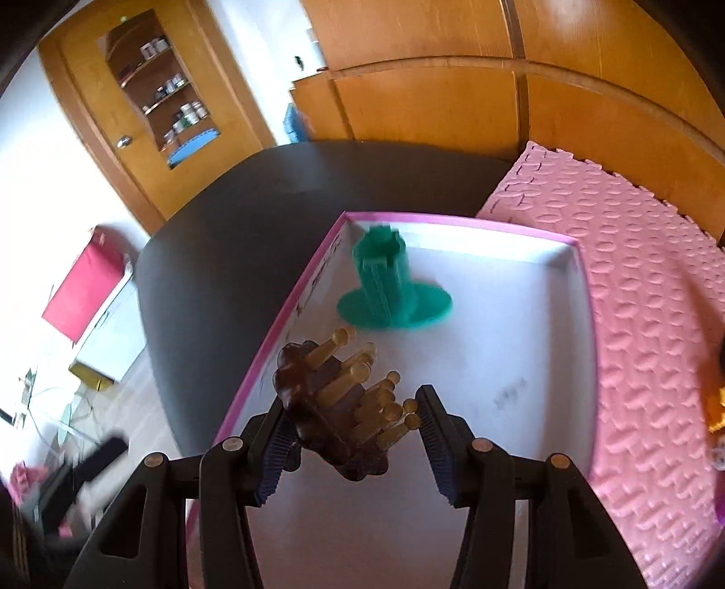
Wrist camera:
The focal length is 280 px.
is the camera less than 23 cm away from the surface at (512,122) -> No
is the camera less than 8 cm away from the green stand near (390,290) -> No
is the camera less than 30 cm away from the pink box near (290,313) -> Yes
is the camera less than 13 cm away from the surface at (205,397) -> No
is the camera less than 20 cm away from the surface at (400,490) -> Yes
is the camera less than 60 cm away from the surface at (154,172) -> No
